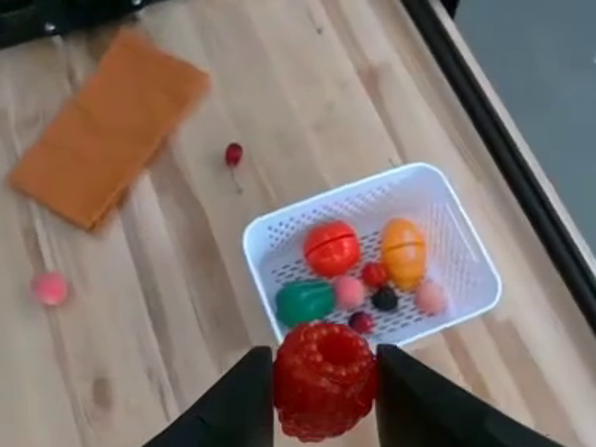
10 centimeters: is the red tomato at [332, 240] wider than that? no
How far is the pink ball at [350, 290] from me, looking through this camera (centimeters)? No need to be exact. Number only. 48
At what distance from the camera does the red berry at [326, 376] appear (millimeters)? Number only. 97
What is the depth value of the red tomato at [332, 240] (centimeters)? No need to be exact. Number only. 47
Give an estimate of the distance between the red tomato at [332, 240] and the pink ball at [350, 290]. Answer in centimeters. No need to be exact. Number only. 5
